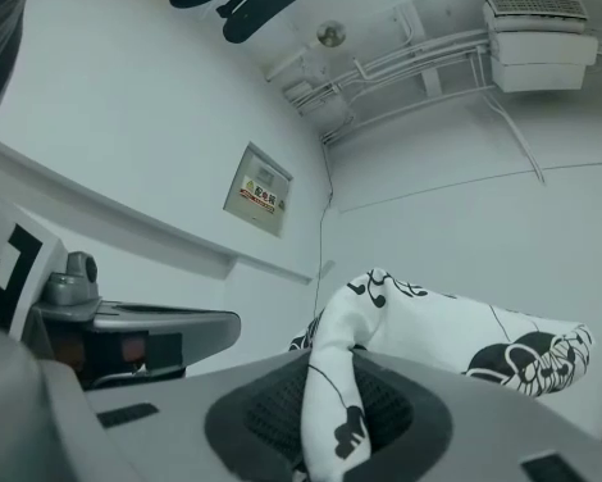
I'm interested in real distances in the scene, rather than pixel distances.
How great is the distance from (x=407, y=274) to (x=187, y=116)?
5.833 ft

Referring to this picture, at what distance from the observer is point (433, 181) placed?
1219 mm

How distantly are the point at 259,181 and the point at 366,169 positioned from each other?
95.8 cm

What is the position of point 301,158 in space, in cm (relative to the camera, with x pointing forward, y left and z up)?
(181.6, 0.8, 79.4)

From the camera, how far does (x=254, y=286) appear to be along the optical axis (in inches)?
50.05

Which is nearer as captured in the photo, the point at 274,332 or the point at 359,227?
the point at 274,332

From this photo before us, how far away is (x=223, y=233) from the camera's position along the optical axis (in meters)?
1.152

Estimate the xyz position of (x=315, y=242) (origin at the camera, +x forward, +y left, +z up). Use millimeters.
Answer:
(1731, -130, -16)

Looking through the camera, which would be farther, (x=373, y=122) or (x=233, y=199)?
(x=373, y=122)

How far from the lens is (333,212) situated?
174.2 centimetres

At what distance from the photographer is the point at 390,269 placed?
3.962 ft

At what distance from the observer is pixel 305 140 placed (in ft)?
6.368

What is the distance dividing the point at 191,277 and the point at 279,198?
88.3cm

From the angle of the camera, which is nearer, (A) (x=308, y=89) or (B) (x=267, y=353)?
(B) (x=267, y=353)

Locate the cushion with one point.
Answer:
(461, 323)

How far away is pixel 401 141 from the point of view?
1545 millimetres

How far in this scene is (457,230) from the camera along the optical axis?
994 mm

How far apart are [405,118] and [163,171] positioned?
6.769 ft
